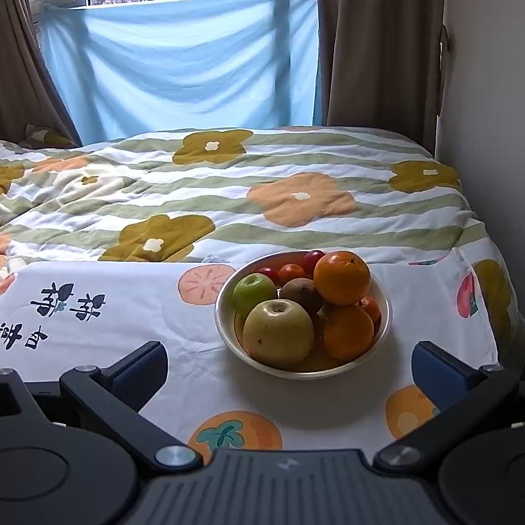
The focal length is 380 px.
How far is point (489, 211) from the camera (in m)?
1.12
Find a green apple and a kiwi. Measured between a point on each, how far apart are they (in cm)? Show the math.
Green apple: pixel (254, 292), depth ~ 42.2 cm
Kiwi: pixel (300, 293), depth ~ 40.1 cm
Offset across the image ~ 5.0 cm
Depth offset = 42.2 - 40.1 = 2.1 cm
Distance = sqrt(offset across the image**2 + depth offset**2) = sqrt(5.0**2 + 2.1**2) = 5.4 cm
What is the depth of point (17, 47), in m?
1.23
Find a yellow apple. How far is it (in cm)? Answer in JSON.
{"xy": [277, 333], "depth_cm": 36.4}
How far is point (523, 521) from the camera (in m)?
0.04
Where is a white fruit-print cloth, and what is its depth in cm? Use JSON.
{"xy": [86, 345], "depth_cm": 41.8}
